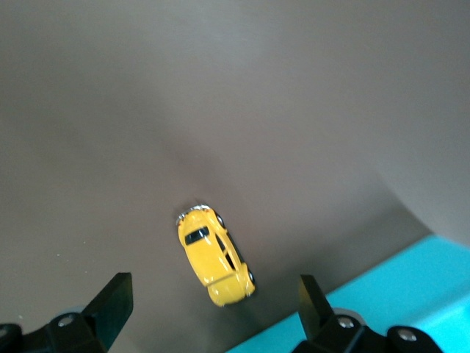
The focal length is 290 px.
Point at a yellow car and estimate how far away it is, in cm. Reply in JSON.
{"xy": [219, 266], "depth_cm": 27.7}
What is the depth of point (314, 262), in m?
0.299
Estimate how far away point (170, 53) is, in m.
0.279
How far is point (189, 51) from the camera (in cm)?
27.8
